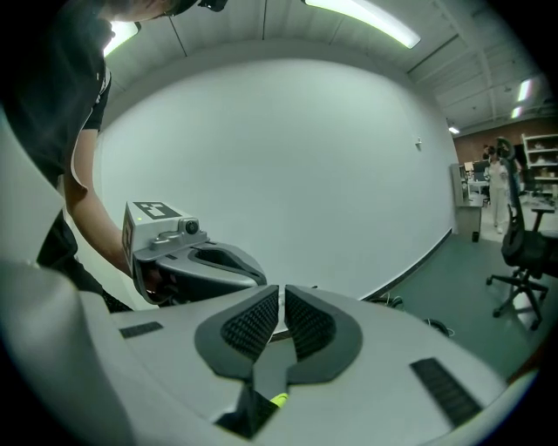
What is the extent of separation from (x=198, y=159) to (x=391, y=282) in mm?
1742

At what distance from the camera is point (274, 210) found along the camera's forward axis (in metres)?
0.729

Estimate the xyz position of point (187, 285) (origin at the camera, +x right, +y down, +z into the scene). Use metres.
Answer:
(-0.075, 0.052, 0.090)

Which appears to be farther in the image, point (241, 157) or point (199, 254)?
point (241, 157)

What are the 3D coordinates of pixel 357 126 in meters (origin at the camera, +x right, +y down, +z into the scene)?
(0.571, -0.689, 0.734)

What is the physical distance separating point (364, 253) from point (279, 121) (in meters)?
1.046

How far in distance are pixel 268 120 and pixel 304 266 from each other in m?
0.918

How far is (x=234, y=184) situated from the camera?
688 millimetres

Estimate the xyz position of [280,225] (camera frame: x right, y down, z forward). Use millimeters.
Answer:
(11, 16, 741)

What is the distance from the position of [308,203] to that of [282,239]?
0.257m

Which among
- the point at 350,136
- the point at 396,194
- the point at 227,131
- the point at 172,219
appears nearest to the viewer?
the point at 172,219

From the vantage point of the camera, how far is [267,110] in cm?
65.9

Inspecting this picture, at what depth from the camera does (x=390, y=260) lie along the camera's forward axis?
0.881 m

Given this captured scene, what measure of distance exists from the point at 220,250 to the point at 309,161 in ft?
2.437

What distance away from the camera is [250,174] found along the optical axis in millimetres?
693

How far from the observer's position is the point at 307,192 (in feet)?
2.428

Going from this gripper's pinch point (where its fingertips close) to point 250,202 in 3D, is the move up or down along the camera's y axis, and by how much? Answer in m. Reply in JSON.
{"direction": "up", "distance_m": 0.162}

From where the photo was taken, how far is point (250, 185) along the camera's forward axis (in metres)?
0.699

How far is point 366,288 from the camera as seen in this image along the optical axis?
2.878 ft

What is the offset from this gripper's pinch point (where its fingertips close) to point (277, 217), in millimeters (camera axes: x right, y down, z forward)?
(3, -81, 628)

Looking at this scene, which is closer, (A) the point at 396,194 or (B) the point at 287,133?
(B) the point at 287,133

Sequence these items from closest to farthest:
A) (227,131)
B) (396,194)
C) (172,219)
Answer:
(172,219) → (227,131) → (396,194)

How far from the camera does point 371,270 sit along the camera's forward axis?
86.2 cm

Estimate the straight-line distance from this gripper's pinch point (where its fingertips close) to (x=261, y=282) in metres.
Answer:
0.009

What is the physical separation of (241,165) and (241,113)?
34.6cm

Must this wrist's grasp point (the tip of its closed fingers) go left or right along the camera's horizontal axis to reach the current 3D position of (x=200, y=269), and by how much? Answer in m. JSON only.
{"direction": "left", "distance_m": 0.057}

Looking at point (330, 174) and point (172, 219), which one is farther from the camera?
point (330, 174)
